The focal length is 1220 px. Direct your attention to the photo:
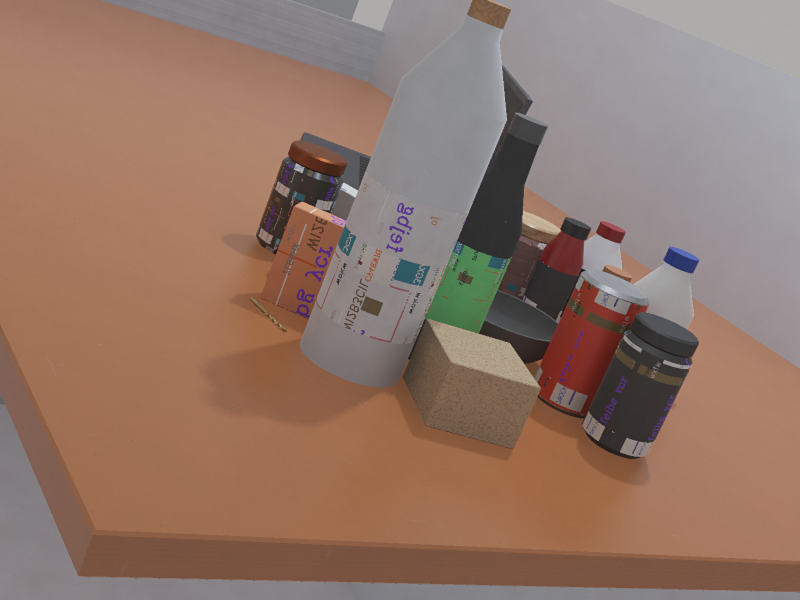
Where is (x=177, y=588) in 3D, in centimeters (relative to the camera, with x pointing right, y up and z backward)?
(-39.8, -51.5, -217.4)

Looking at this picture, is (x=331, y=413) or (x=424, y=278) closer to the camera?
(x=331, y=413)

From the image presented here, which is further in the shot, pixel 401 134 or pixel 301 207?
pixel 301 207

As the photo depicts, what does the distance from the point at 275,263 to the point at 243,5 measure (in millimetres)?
1478

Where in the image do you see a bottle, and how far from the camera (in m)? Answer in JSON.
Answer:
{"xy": [558, 269], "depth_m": 1.267}

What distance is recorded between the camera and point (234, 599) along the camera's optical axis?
7.249ft

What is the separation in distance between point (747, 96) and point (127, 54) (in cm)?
93.7

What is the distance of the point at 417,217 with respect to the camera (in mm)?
928

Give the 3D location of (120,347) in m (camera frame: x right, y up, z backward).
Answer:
(-0.198, -0.034, -0.863)

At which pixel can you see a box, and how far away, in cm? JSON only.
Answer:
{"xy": [470, 384], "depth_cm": 93.4}

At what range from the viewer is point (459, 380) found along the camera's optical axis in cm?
93.1

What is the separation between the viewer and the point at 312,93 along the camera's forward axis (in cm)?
220.5

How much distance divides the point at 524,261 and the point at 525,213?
0.068 meters

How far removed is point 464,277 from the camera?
3.400 ft

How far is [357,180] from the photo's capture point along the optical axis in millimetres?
1609

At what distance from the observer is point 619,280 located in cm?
110.0

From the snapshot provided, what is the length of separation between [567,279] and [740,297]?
539 mm

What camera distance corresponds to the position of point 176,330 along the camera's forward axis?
930 millimetres

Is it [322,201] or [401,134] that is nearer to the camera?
[401,134]
